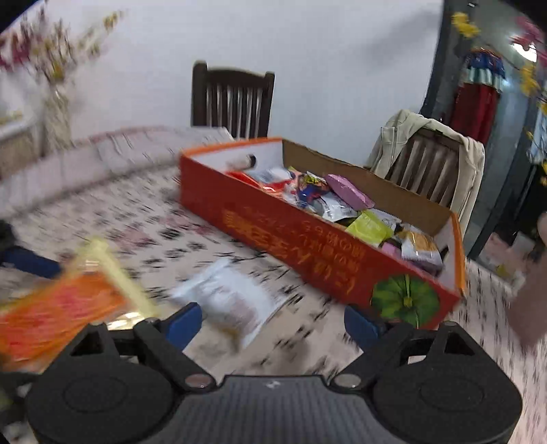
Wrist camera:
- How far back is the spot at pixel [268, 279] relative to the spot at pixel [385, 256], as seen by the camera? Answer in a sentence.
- It's 57 mm farther away.
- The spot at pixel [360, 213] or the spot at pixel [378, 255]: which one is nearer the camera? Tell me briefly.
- Closer: the spot at pixel [378, 255]
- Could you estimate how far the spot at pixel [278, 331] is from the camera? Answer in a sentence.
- It's roughly 189 mm from the lens.
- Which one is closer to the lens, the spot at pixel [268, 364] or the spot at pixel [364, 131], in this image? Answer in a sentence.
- The spot at pixel [268, 364] is closest.
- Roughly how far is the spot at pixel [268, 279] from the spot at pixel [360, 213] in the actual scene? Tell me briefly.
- Around 172 mm, point to point.
